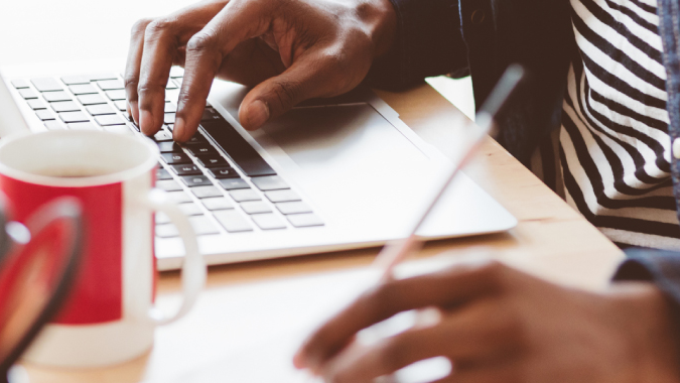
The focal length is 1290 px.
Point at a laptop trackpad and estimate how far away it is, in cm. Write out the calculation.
Location: (351, 159)
Edge pixels: (266, 123), (424, 192)
Size in pixels = sqrt((424 - 266)^2 + (192 - 123)^2) = 172 px
Actual size: about 11.5 cm
Depth = focal length * actual size / size in pixels = 1290 * 11.5 / 172 = 86.2 cm
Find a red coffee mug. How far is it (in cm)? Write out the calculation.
Location: (108, 243)
Edge pixels: (71, 133), (132, 358)
Size in pixels = sqrt((132 - 71)^2 + (358 - 133)^2) = 233 px
Actual size: about 10.4 cm
Depth = focal length * actual size / size in pixels = 1290 * 10.4 / 233 = 57.6 cm
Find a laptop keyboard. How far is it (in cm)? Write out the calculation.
Location: (183, 167)
Edge pixels: (17, 80), (322, 224)
Size in pixels = sqrt((322 - 17)^2 + (224 - 80)^2) = 337 px
Actual size: about 21.8 cm
Depth = focal length * actual size / size in pixels = 1290 * 21.8 / 337 = 83.4 cm
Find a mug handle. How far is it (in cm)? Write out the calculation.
Location: (191, 259)
Edge pixels: (165, 192), (187, 312)
Size in pixels = sqrt((187 - 165)^2 + (312 - 192)^2) = 122 px
Actual size: about 5.5 cm
Depth = focal length * actual size / size in pixels = 1290 * 5.5 / 122 = 58.2 cm
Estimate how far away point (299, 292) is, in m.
0.69
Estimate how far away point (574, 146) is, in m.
1.11
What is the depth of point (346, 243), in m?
0.72
